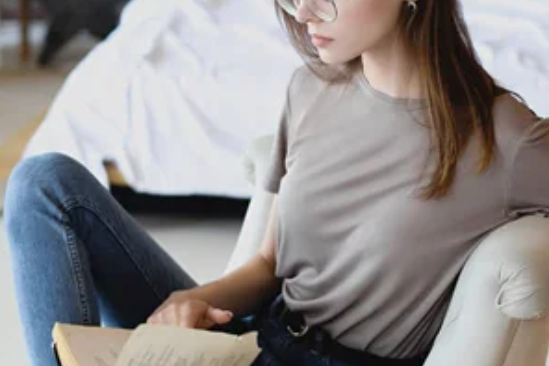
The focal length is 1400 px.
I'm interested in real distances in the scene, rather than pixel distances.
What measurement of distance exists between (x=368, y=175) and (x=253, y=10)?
236 centimetres

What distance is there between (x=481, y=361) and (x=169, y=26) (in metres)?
2.35

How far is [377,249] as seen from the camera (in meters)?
1.61

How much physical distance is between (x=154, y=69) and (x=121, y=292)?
5.41 ft

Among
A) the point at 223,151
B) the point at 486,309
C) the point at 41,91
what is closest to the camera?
the point at 486,309

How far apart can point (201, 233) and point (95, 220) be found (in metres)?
1.78

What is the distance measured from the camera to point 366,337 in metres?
1.65

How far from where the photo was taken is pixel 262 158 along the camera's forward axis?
1914mm

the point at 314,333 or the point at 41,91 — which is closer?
the point at 314,333

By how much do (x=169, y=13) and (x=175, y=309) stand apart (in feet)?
7.30

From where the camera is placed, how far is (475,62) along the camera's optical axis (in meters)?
1.62

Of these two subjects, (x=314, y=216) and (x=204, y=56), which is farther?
(x=204, y=56)

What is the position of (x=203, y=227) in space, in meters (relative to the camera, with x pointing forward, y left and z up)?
(3.63, 0.19, -0.12)

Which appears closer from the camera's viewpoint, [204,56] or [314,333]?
[314,333]

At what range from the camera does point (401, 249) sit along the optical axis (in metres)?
1.59

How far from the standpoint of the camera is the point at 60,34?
5.36 m

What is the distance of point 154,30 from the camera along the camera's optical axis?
3.65 m

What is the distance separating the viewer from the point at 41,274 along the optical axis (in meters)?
1.75

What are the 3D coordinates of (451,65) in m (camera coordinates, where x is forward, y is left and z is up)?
(1.60, -0.20, 0.13)

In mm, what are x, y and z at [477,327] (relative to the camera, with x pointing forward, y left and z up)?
(1487, -215, -153)

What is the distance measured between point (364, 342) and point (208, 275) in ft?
5.38

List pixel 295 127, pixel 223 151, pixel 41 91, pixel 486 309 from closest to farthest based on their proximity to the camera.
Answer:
pixel 486 309
pixel 295 127
pixel 223 151
pixel 41 91

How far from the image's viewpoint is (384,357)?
1.65 m
